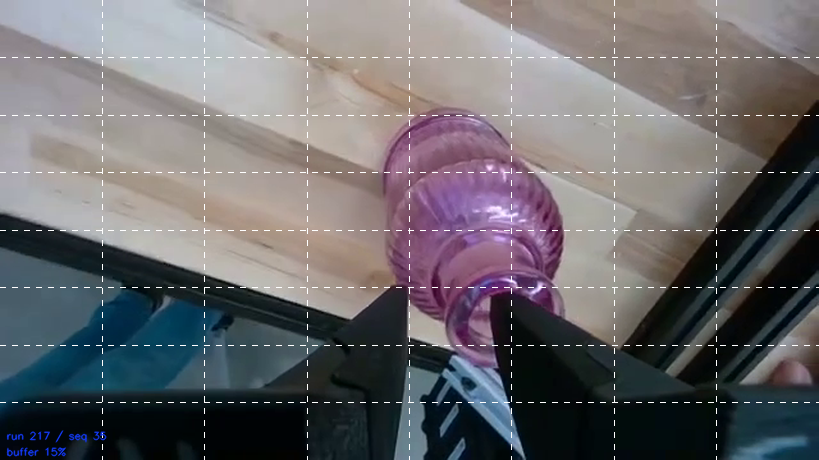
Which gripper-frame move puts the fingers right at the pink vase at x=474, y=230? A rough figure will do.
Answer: right 0.01 meters / up 0.01 meters / forward 0.02 meters
